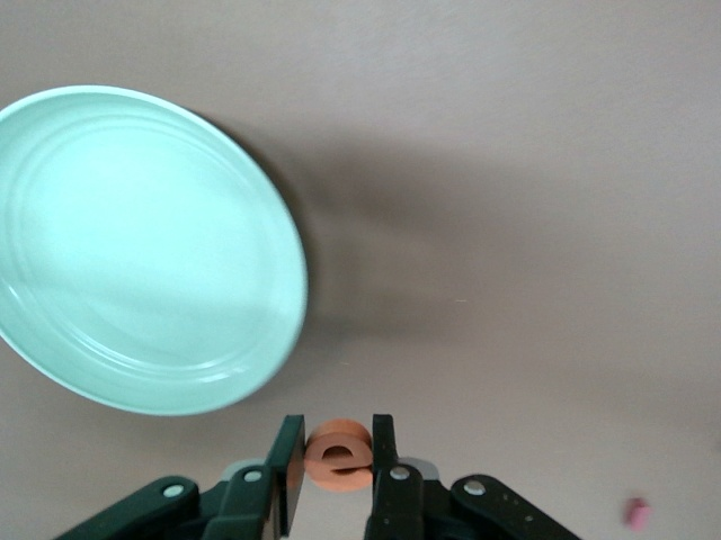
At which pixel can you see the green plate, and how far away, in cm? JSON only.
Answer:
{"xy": [135, 249], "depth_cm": 25.9}

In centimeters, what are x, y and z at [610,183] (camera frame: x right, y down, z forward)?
(13.7, -5.1, 24.2)

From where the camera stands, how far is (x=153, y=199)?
24.6 cm

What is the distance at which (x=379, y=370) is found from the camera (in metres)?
0.294

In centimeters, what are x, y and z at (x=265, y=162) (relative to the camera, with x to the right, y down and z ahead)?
(-5.5, -6.3, 24.3)

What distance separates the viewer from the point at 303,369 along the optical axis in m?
0.295

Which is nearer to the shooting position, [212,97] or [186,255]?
[212,97]

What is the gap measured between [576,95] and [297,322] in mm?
193

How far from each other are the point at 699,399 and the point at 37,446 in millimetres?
480

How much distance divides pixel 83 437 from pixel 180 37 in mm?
288

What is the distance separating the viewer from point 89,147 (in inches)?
9.21

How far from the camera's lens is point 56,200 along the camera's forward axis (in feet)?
0.812

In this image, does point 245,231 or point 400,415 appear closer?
point 245,231

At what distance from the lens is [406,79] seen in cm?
22.5

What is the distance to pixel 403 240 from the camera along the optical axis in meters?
0.258

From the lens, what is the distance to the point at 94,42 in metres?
0.222

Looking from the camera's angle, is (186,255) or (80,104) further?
(186,255)

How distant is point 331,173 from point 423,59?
0.076 meters
